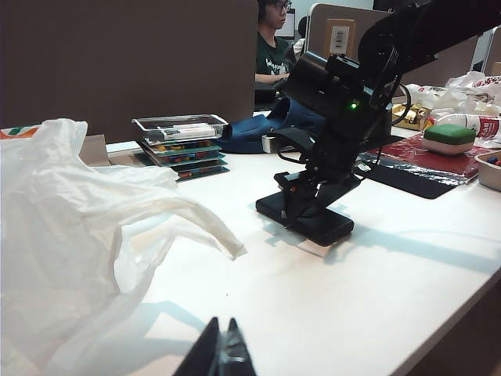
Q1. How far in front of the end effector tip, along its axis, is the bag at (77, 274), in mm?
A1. 113 mm

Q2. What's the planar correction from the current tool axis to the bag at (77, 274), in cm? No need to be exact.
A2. Left by 11 cm, down by 8 cm

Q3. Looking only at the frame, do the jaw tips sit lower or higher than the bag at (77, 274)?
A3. Lower

